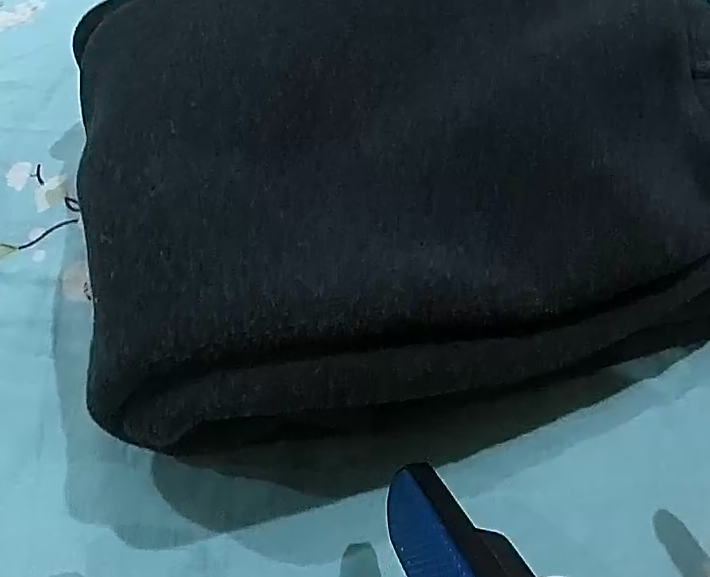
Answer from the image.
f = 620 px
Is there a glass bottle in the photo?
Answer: No, there is no glass bottle in view.
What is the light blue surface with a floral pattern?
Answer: It is a patterned cloth, like a bedsheet.
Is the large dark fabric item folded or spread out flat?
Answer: It is folded.
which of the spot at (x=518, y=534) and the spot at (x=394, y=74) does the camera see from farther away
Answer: spot at (x=394, y=74)
